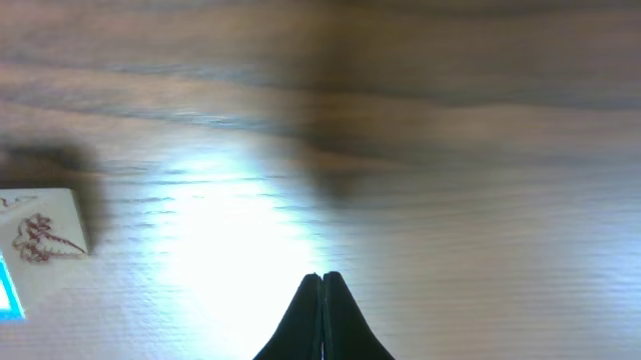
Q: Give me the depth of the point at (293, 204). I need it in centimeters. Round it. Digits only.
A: 11
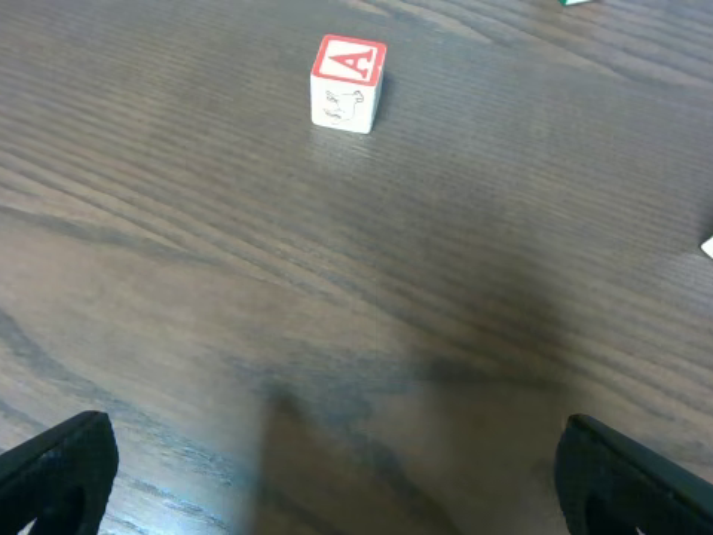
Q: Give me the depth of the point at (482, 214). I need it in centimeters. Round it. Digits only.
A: 22
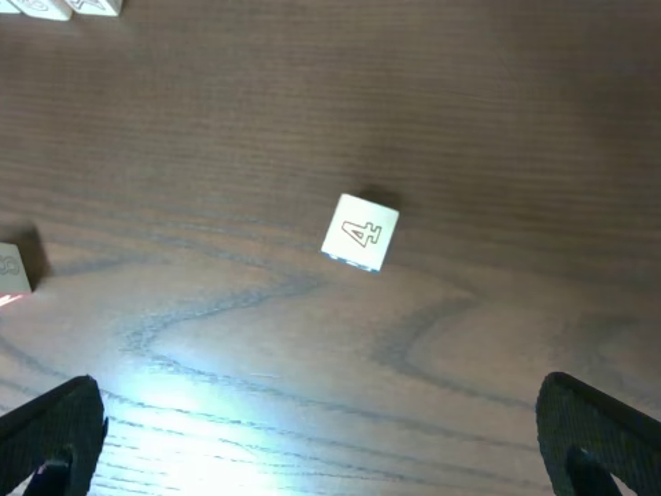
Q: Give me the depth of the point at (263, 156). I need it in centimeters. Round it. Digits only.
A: 25
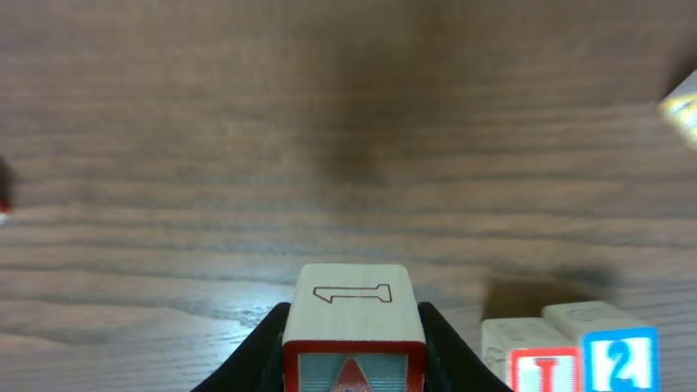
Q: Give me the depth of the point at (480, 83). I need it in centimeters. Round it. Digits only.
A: 16
